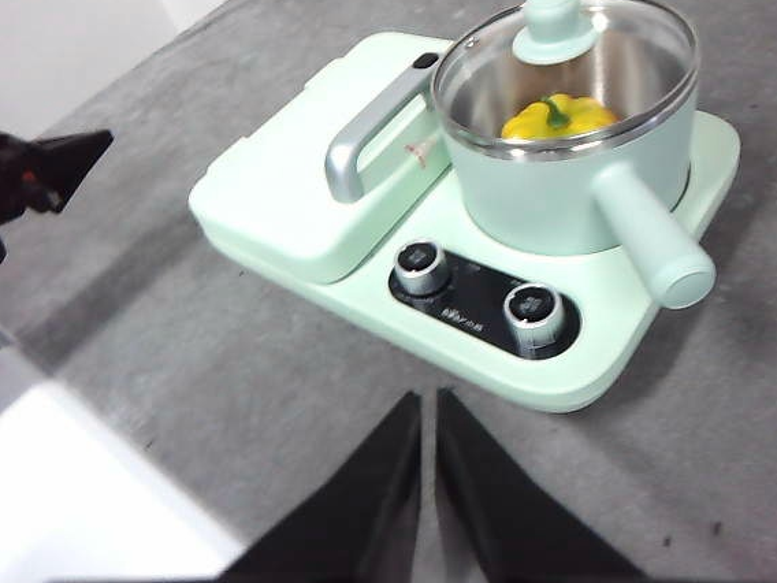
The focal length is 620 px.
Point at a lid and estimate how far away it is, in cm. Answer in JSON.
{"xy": [568, 52], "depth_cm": 35.2}
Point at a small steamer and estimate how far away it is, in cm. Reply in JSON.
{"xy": [558, 199], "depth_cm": 35.5}
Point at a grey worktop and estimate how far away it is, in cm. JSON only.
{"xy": [743, 404], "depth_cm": 35.7}
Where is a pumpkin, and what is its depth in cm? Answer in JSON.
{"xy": [558, 117], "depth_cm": 39.5}
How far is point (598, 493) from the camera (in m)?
0.344
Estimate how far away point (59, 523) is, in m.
0.420
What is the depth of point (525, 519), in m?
0.077
